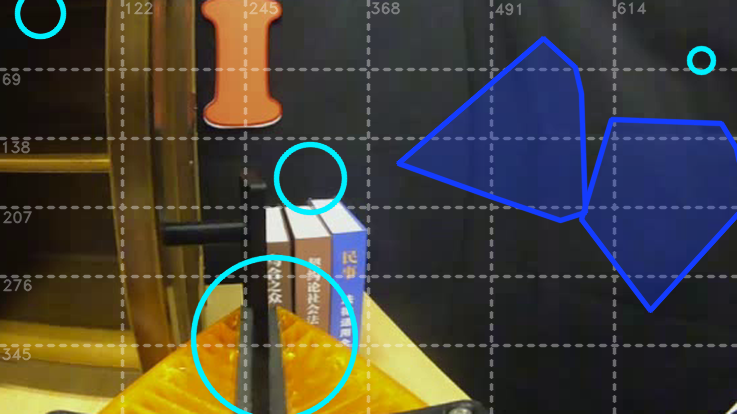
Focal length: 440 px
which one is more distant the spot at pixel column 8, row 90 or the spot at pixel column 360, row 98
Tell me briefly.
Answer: That would be the spot at pixel column 360, row 98.
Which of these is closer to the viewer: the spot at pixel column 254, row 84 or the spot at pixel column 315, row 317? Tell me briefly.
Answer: The spot at pixel column 315, row 317, it seems.
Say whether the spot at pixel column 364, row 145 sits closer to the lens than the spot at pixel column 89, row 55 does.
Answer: no
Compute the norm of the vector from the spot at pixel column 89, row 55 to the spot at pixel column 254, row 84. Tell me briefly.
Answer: Somewhere around 374 mm.
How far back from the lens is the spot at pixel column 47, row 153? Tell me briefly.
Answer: Its depth is about 366 mm.
